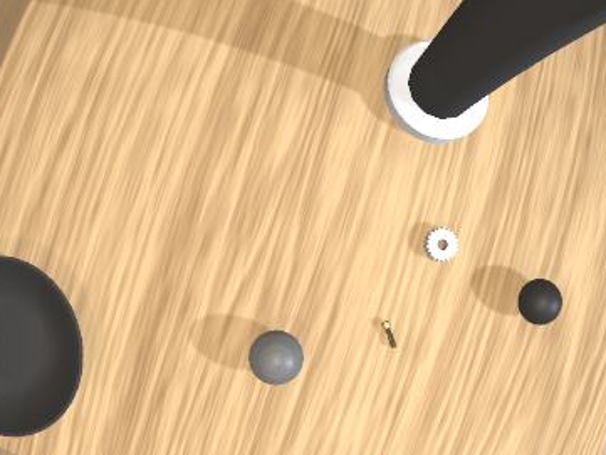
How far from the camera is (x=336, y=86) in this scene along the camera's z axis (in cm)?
43.0

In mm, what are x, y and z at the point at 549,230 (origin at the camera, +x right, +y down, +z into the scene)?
(224, -2, 435)

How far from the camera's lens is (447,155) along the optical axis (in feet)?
1.42

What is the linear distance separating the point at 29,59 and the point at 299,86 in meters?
0.25

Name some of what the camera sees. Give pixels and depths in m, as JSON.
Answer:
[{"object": "bowl", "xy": [5, 346], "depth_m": 0.391}, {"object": "gear", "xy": [447, 244], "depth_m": 0.418}, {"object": "ball", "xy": [276, 358], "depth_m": 0.369}, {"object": "bolt", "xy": [388, 333], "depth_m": 0.413}]

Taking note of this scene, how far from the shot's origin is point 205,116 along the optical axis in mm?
421

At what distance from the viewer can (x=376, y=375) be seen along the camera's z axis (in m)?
0.42

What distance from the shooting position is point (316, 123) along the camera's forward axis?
427 mm

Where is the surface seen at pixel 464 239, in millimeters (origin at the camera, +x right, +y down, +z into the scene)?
(138, 8, 429)

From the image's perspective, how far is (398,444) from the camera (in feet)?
1.35

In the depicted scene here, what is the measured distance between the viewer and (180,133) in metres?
0.42

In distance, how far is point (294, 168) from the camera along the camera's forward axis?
423 mm
